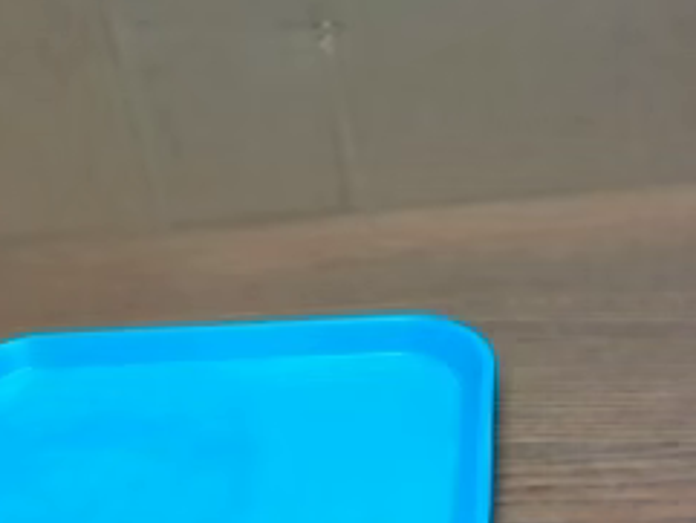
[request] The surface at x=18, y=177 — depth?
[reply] The surface at x=18, y=177 sits about 69.6 centimeters away.
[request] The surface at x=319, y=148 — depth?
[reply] The surface at x=319, y=148 sits about 63.8 centimeters away.
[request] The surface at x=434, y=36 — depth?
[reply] The surface at x=434, y=36 sits about 59.1 centimeters away.
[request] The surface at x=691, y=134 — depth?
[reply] The surface at x=691, y=134 sits about 58.8 centimeters away.
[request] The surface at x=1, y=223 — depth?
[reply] The surface at x=1, y=223 sits about 71.8 centimeters away.
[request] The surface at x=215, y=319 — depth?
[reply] The surface at x=215, y=319 sits about 54.3 centimeters away.
